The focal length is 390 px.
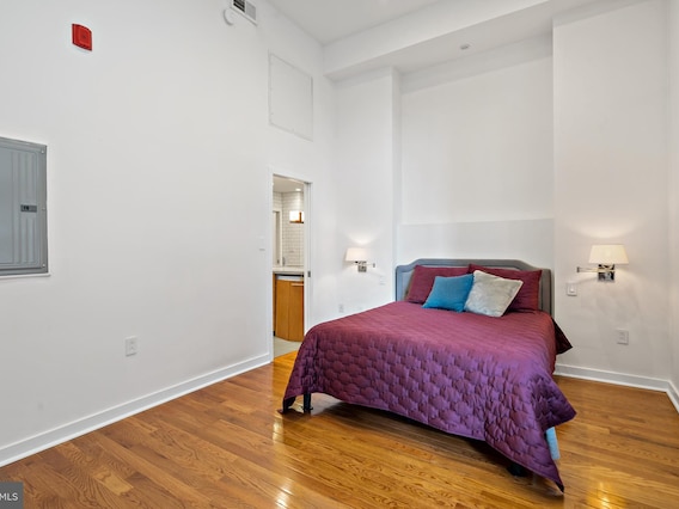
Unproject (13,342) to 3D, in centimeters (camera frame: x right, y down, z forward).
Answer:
(-187, 50, 217)

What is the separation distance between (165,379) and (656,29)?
16.1 ft

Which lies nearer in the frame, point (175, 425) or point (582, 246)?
point (175, 425)

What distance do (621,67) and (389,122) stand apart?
2.19 meters

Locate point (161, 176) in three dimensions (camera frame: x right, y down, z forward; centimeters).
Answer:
(-138, -61, 298)

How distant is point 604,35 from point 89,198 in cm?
437

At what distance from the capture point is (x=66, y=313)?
2409 mm

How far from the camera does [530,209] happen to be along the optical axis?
413 cm

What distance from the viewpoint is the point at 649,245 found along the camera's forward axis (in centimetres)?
336

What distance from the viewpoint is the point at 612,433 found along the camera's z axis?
256 centimetres

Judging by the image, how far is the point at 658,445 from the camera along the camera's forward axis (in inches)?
95.2

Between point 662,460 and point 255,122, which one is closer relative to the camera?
point 662,460

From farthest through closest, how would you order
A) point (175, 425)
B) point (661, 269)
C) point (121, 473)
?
point (661, 269) → point (175, 425) → point (121, 473)

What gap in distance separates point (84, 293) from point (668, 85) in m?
4.69

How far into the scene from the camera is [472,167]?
4.46m

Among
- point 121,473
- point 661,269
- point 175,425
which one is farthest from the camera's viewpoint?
point 661,269

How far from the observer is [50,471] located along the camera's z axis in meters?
2.06

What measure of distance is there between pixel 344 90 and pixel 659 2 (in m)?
3.06

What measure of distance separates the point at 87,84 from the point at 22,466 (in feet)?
7.66

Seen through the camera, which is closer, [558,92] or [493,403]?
[493,403]

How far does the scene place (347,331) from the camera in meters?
2.76

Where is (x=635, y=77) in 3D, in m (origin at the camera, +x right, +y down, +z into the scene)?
(2.49, -1.50, 3.42)

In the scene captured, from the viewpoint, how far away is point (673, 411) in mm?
2900
